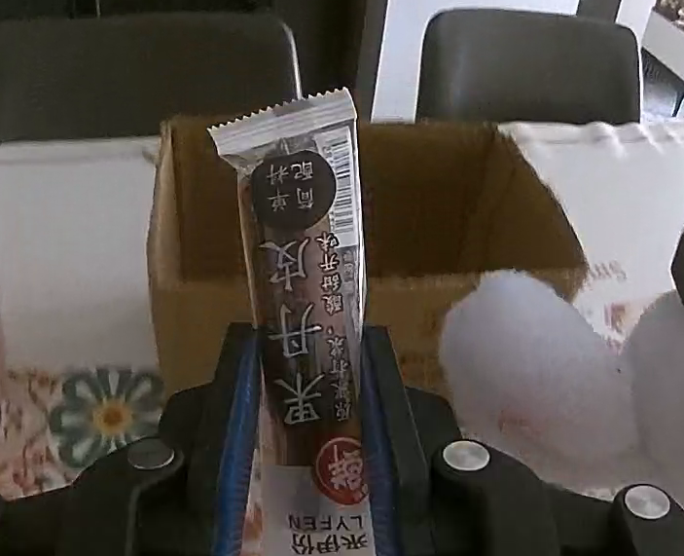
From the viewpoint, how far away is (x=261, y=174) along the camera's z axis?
0.404 feet

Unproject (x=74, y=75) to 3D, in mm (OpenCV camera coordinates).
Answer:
(-284, -208, 562)

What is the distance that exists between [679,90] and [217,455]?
2951 millimetres

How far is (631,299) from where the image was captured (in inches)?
20.17

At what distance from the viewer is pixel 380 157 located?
0.401 metres

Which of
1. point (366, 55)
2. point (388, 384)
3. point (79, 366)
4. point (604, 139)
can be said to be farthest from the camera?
point (366, 55)

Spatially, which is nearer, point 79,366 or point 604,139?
point 79,366

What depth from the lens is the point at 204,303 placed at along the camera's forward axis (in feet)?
0.898

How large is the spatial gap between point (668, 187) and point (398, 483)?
0.710 metres

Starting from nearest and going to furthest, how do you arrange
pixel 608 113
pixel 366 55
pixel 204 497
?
1. pixel 204 497
2. pixel 608 113
3. pixel 366 55

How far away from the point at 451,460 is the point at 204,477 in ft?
0.115

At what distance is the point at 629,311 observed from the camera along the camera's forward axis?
0.503 meters

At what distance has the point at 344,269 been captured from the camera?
0.121 metres

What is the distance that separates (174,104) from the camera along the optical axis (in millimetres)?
601

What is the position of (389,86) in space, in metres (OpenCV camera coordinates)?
(0.133, -0.515, 1.560)

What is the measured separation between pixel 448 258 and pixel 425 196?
7.1 centimetres

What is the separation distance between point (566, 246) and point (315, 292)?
0.249m

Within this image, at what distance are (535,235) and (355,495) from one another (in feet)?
0.933

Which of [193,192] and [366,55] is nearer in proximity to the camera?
[193,192]

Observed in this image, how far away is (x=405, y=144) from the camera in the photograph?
1.300 ft

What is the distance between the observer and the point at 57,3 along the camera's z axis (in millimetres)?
1262

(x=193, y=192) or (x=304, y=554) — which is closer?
(x=304, y=554)

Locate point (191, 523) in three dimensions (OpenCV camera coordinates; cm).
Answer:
(-1.9, 3.3, 7.4)
